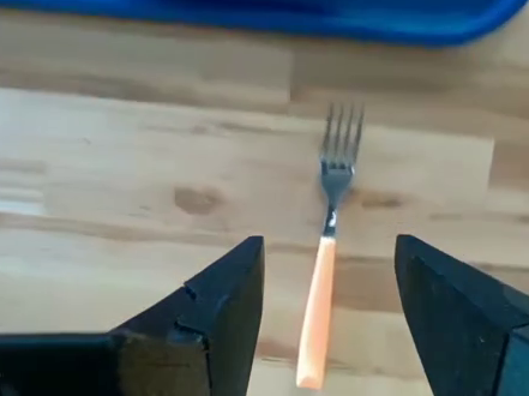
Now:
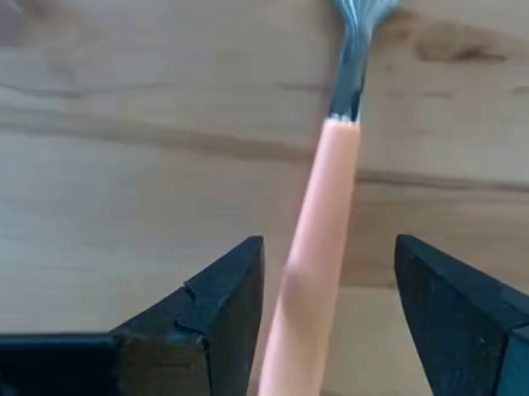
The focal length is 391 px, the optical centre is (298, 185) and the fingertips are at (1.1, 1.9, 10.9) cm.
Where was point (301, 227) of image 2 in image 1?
[312, 286]
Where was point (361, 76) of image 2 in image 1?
[335, 218]
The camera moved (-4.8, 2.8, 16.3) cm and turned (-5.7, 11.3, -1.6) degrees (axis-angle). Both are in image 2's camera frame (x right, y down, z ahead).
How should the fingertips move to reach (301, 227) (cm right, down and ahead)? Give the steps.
Same point in image 1: (312, 286)
Lens distortion: small
Corrected for the turn = (312, 286) rotated by (5.7, -11.3, 1.6) degrees = (232, 246)
Parallax in x = 232 - 301 = -69 px
Pixels from centre = 232 - 298 = -66 px
Depth = (focal length × move right - pixels from centre × move ahead) / parallax = (391 × (-4.8) - (-66) × 16.3) / (-69) = (-1876.8 - (-1075.8)) / (-69) = -801 / (-69) = 11.6 cm
Right of the camera = (x - centre x) × depth / focal length = (301 - 298) × 11.6 / 391 = 0.1 cm
Down from the camera = (y - centre y) × depth / focal length = (227 - 185) × 11.6 / 391 = 1.2 cm
Offset = (right, down, depth) - fingertips = (0.1, 1.2, 11.6) - (1.1, 1.9, 10.9) = (-1.0, -0.7, 0.7) cm
Between the fingers? maybe
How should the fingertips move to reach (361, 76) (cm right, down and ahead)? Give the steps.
Same point in image 1: (335, 218)
Lens distortion: small
Corrected for the turn = (335, 218) rotated by (5.7, -11.3, 1.6) degrees = (257, 179)
Parallax in x = 257 - 361 = -104 px
Pixels from centre = 257 - 298 = -41 px
Depth = (focal length × move right - pixels from centre × move ahead) / parallax = (391 × (-4.8) - (-41) × 16.3) / (-104) = (-1876.8 - (-668.3)) / (-104) = -1208.5 / (-104) = 11.6 cm
Right of the camera = (x - centre x) × depth / focal length = (361 - 298) × 11.6 / 391 = 1.9 cm
Down from the camera = (y - centre y) × depth / focal length = (76 - 185) × 11.6 / 391 = -3.2 cm
Offset = (right, down, depth) - fingertips = (1.9, -3.2, 11.6) - (1.1, 1.9, 10.9) = (0.8, -5.1, 0.7) cm
Between the fingers? no
